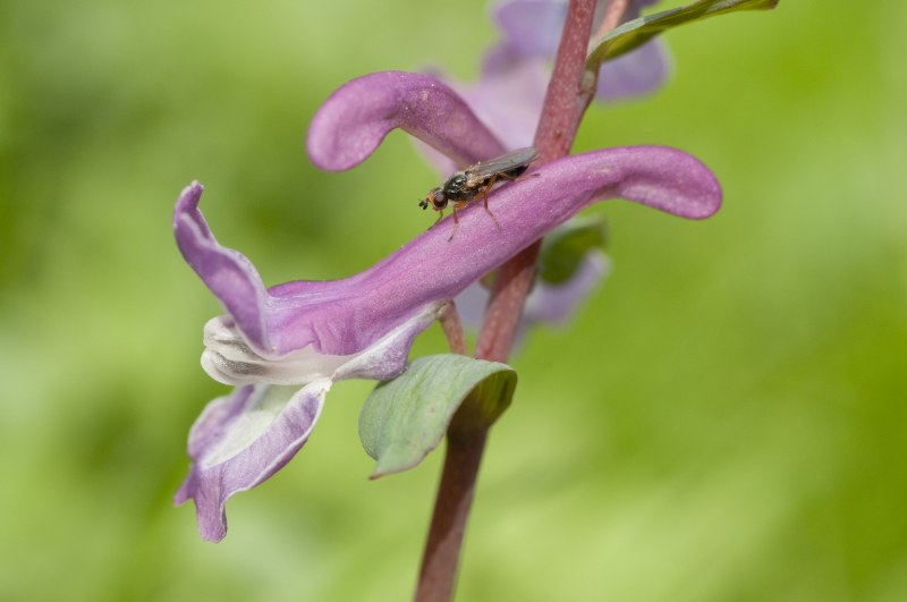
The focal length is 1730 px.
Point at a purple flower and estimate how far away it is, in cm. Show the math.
Position in the image: (382, 295)
Opposite edges: (178, 494), (677, 150)
Size in the image = sqrt((677 - 178)^2 + (494 - 150)^2) = 606 px
Actual size: about 2.5 cm
Distance = focal length * actual size / size in the image = 1730 * 2.5 / 606 = 7.1 cm
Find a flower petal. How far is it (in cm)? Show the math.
Position in the image: (433, 251)
Opposite edges: (229, 310), (705, 169)
Size in the image = sqrt((705 - 229)^2 + (310 - 169)^2) = 496 px
Actual size: about 2.1 cm
Distance = focal length * actual size / size in the image = 1730 * 2.1 / 496 = 7.3 cm
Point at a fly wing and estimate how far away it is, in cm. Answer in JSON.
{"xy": [503, 163], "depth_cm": 7.3}
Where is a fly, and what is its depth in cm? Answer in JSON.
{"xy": [477, 184], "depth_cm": 7.3}
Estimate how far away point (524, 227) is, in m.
0.073
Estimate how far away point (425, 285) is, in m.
0.072
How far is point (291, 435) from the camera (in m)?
0.069
